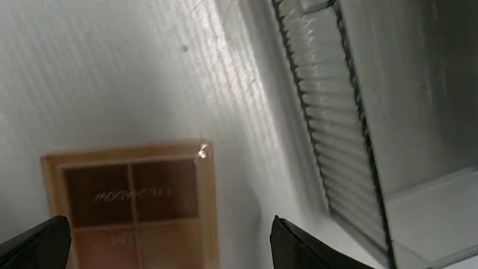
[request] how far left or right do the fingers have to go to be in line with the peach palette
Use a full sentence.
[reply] The lateral shift required before the jaws line up with the peach palette is 0.014 m left.
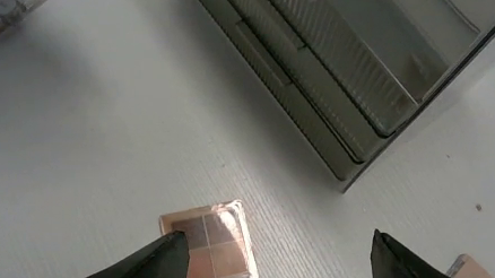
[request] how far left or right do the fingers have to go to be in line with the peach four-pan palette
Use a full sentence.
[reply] The lateral shift required before the jaws line up with the peach four-pan palette is 0.067 m left.
